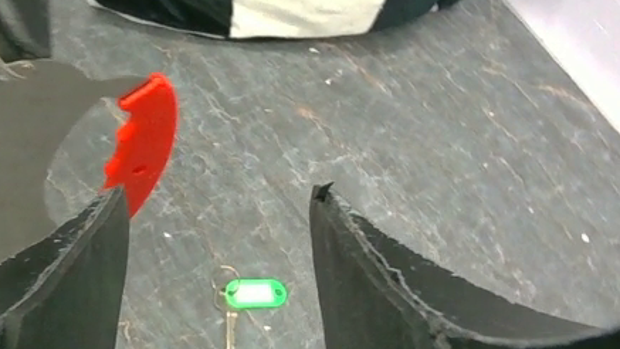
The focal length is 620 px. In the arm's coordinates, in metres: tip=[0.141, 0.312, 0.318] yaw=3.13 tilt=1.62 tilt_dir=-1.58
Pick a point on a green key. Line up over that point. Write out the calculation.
Green key: at (251, 292)
Going straight down, the gripper lands: below the image
Error right in the image ≈ 0.084 m
Error up in the image ≈ 0.133 m
Image right, in the arm's axes = (cos(yaw), sin(yaw)) = (cos(3.13), sin(3.13)) = (-1.000, 0.012)
Image up, in the arm's axes = (-sin(yaw), cos(yaw)) = (-0.012, -1.000)
Move = error right · image right + error up · image up = 0.084 · (-1.000, 0.012) + 0.133 · (-0.012, -1.000) = (-0.086, -0.132) m
Target = tip + move = (0.141, 0.312) + (-0.086, -0.132) = (0.055, 0.180) m
Length of the move = √((-0.086)² + (-0.132)²) = 0.158 m
Already lined up (within 0.02 m)? 0.158 ≥ 0.02, so no
